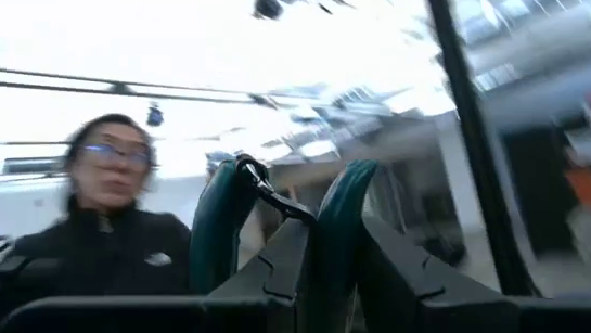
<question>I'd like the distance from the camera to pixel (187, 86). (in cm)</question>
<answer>348.4 cm</answer>
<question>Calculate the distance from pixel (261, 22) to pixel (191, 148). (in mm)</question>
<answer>1772 mm</answer>
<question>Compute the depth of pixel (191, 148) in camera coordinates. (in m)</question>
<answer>4.095 m</answer>
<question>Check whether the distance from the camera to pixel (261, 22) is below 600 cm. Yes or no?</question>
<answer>Yes</answer>
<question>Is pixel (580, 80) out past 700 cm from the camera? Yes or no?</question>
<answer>No</answer>
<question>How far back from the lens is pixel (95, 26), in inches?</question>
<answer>106.3 in</answer>
